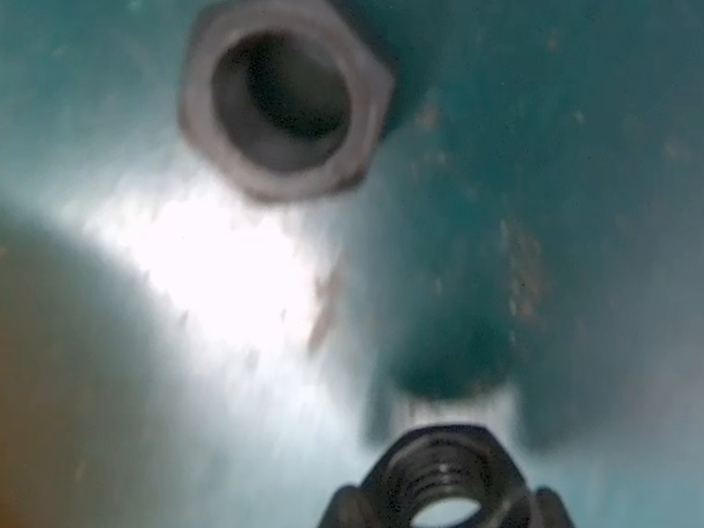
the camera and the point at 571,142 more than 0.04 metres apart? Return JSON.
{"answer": true}
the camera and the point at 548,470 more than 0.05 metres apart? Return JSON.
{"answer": true}
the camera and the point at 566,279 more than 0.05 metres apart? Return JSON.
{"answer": true}
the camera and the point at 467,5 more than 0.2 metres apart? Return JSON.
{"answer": false}
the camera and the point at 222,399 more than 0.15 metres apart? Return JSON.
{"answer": false}
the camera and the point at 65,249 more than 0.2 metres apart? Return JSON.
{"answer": false}
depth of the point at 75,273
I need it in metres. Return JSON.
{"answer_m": 0.101}
